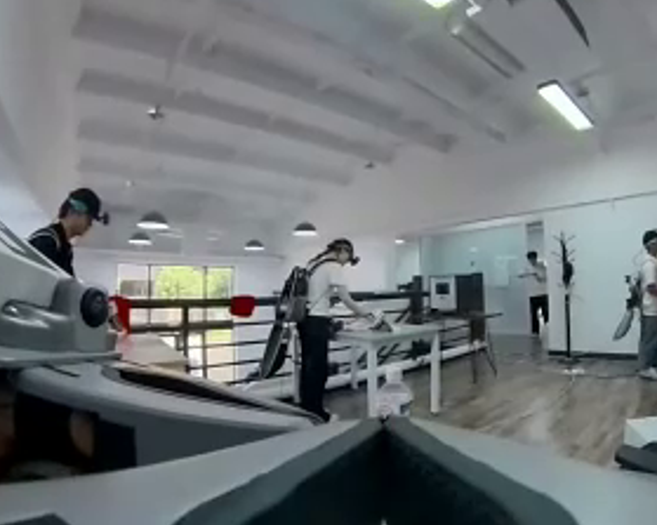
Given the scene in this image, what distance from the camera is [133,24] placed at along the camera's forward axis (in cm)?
302.1

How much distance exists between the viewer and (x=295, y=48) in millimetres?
3497

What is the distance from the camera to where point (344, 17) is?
2.807 metres

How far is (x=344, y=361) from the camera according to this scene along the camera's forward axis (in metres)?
4.347

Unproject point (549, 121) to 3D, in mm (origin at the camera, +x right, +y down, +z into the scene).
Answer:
(3157, -2055, 4264)

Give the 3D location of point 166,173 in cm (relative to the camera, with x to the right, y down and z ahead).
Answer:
(-298.7, -158.9, 620.6)

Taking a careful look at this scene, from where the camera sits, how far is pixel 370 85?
421.5 centimetres

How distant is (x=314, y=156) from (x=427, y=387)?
4.364 meters

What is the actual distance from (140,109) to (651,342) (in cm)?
706.7

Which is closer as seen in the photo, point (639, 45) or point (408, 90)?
point (639, 45)

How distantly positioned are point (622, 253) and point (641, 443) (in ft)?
10.850

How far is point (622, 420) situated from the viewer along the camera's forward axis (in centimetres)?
203.1

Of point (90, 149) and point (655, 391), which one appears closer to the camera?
point (655, 391)

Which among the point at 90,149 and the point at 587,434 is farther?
the point at 90,149

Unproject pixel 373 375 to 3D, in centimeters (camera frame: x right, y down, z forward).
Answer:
(31.1, 82.4, 250.4)

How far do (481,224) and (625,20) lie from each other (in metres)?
3.726

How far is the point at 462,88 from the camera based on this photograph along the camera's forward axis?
12.691 feet

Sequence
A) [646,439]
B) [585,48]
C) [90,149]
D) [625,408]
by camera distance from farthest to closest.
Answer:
[90,149]
[625,408]
[585,48]
[646,439]

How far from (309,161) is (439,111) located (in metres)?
2.484

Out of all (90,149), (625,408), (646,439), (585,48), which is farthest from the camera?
(90,149)

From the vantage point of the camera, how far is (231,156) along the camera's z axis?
598.2 centimetres

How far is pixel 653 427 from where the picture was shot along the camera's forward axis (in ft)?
4.449

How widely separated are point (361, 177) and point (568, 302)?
462.3 centimetres
